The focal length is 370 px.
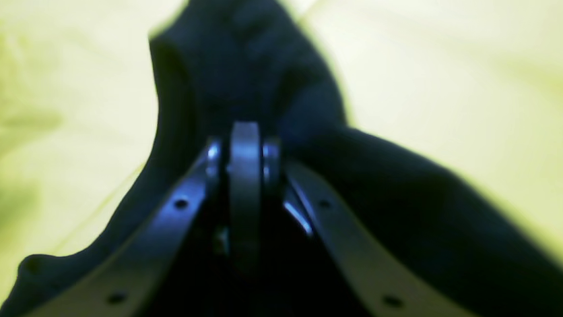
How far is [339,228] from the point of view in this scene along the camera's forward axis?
0.076 metres

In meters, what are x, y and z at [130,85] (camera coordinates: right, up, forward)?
(-0.117, 0.056, 0.277)

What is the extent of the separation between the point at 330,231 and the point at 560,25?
0.247 metres

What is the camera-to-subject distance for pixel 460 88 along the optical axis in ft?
0.754

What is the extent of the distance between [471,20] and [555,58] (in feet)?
0.176

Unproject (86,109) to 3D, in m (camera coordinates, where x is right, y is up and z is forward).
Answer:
(-0.150, 0.038, 0.272)

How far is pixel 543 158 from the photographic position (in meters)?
0.200

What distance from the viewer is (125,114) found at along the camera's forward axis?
263 millimetres

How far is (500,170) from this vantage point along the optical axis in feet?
0.660

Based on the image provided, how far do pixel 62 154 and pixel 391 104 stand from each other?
228 millimetres

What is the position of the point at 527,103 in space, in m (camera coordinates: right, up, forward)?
(0.136, 0.030, 0.217)

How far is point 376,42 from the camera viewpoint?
257 millimetres

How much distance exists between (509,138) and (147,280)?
8.26 inches

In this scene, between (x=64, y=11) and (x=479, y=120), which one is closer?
(x=479, y=120)

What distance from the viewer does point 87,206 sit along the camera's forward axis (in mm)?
229

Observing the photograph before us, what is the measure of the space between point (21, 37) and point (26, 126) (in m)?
0.116

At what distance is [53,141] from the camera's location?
0.262 m

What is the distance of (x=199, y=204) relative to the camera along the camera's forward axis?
0.083m

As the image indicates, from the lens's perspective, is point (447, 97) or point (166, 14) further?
point (166, 14)

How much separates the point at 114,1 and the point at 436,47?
280mm
